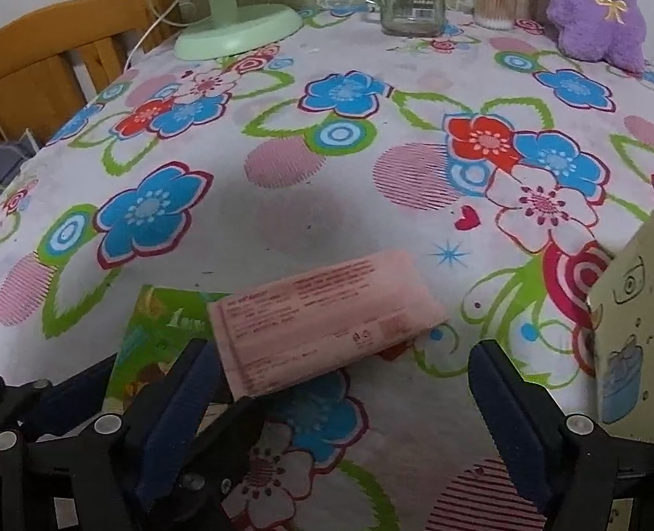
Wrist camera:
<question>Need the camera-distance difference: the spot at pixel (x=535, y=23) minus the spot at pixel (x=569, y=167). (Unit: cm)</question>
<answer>approx. 19.5 cm</answer>
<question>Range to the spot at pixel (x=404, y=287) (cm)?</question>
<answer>approx. 16.2 cm</answer>
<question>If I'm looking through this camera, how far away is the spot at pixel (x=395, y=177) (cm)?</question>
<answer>approx. 22.2 cm</answer>
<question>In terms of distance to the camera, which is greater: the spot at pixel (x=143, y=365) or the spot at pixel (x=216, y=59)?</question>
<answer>the spot at pixel (x=216, y=59)</answer>
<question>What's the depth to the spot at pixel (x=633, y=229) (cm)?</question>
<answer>approx. 17.6 cm</answer>
